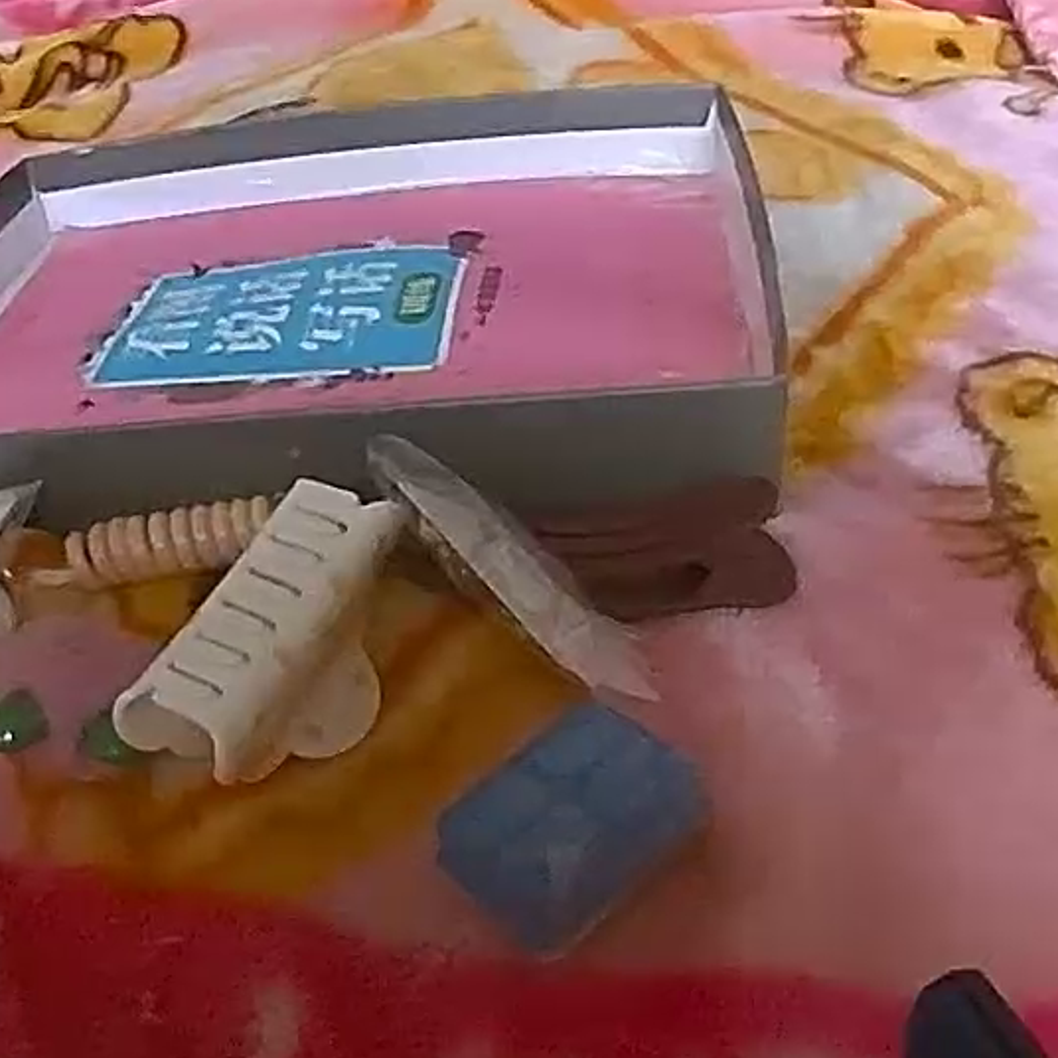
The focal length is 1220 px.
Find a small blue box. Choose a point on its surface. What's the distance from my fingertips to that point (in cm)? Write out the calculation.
Where the fingertips would meet: at (425, 981), depth ≈ 12.9 cm
Small blue box: at (595, 806), depth ≈ 21.4 cm
Ahead = object depth - fingertip depth = 21.4 - 12.9 = 8.5 cm
Right of the fingertips ≈ 3.1 cm
Down from the fingertips ≈ -0.8 cm
Total distance = √(ahead² + right² + down²) = √(8.5² + 3.1² + (-0.8)²) = 9.1 cm
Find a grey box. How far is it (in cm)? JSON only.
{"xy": [561, 449], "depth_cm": 29.4}
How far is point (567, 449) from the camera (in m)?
0.294
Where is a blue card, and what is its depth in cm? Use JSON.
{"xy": [320, 314], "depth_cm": 40.2}
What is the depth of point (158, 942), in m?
0.236
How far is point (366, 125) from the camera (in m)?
0.466
